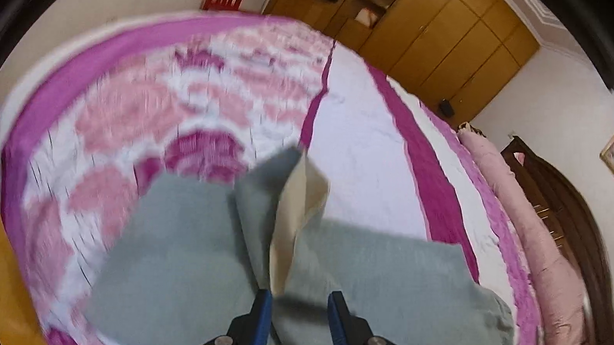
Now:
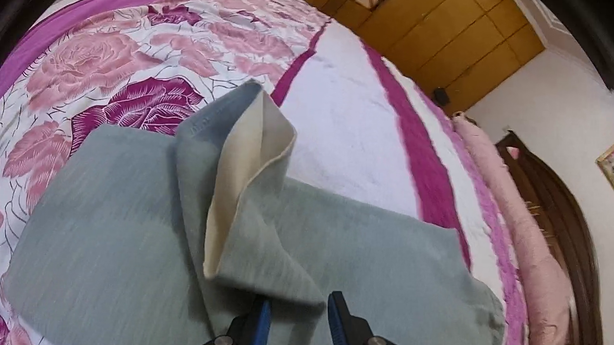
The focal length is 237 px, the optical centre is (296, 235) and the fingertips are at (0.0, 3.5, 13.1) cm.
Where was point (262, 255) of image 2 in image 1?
[314, 278]
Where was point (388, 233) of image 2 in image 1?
[402, 254]
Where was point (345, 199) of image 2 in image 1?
[366, 229]
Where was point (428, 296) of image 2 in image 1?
[438, 304]
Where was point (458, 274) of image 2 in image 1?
[465, 284]
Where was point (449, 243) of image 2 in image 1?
[456, 258]
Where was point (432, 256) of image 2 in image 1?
[441, 269]
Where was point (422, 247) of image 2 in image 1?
[432, 263]
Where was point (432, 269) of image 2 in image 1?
[442, 281]
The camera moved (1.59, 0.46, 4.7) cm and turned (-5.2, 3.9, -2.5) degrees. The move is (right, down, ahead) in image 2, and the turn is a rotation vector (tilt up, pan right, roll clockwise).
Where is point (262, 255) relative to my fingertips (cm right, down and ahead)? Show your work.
Match in image 1: (314, 278)
Lens distortion: small
Without the rotation = (314, 278) rotated by (5.2, -3.9, 2.5) degrees = (296, 256)
Shift in x = 296 - 262 = 34 px
Pixels from centre = 296 - 296 = 0 px
Depth = (focal length * move right - pixels from centre * move ahead) / shift = (237 * 1.59 - 0 * 4.7) / 34 = (376.83 - 0) / 34 = 376.83 / 34 = 11.1 cm
Right of the camera = (x - centre x) * depth / focal length = (262 - 296) * 11.1 / 237 = -1.6 cm
Down from the camera = (y - centre y) * depth / focal length = (255 - 235) * 11.1 / 237 = 0.9 cm
From the fingertips = (right, down, depth) - fingertips = (-1.6, 0.9, 11.1) - (0.0, 3.5, 13.1) = (-1.6, -2.6, -2.0) cm
Between the fingers? no
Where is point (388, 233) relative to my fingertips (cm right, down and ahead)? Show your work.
Match in image 1: (402, 254)
Lens distortion: small
Without the rotation = (402, 254) rotated by (5.2, -3.9, 2.5) degrees = (382, 236)
Shift in x = 382 - 388 = -6 px, too small to triangulate
Depth by eye ~ 20.2 cm
Right of the camera ~ 8.3 cm
Down from the camera ~ -0.2 cm
From the fingertips = (right, down, depth) - fingertips = (8.3, -0.2, 20.2) - (0.0, 3.5, 13.1) = (8.3, -3.7, 7.1) cm
Between the fingers? no
